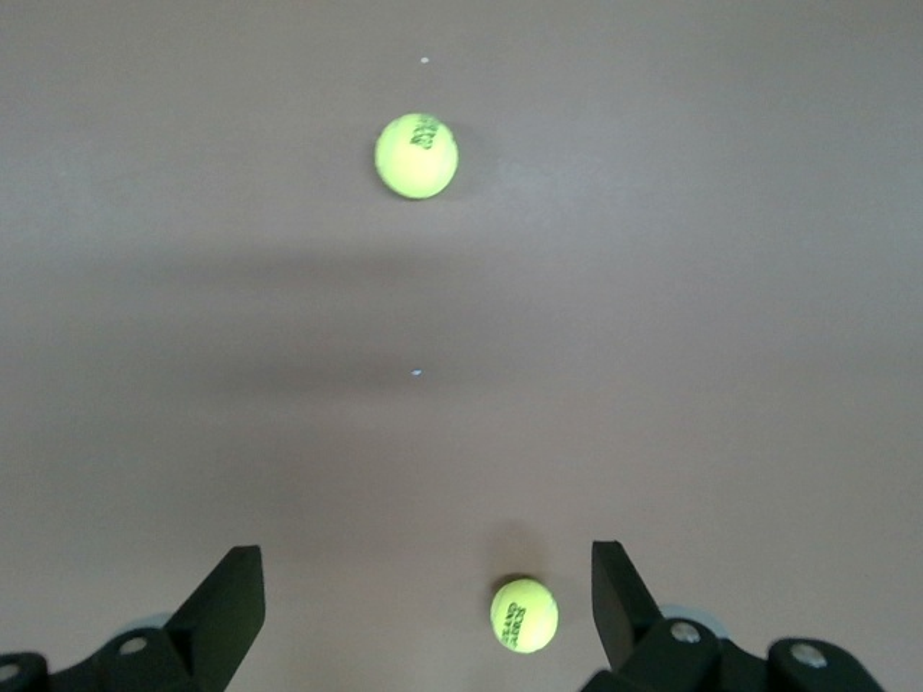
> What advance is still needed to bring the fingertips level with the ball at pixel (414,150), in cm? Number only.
30.5
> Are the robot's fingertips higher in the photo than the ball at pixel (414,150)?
no
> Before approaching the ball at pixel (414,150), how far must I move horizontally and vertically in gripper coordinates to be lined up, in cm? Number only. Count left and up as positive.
2.6, 18.4
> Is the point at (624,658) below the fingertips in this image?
yes
